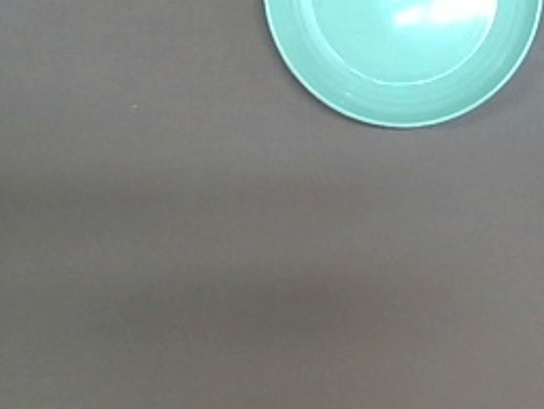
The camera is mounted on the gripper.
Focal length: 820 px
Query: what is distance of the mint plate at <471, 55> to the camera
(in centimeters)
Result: 57.6
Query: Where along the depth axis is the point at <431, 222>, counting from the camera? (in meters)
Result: 0.606
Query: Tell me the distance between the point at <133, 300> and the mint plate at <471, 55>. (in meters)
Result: 0.316
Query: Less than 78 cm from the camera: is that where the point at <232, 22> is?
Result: yes
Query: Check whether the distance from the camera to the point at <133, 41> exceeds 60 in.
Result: no
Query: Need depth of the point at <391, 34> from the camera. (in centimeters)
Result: 58.6
